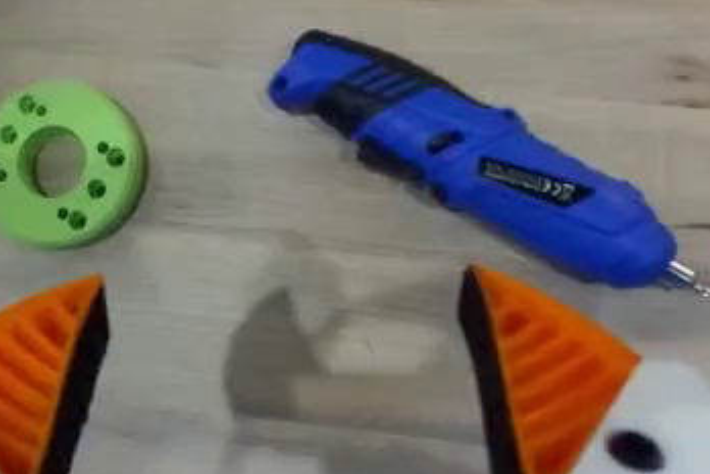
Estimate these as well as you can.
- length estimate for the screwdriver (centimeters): 22.6
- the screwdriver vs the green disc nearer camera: screwdriver
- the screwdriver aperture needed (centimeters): 5.0
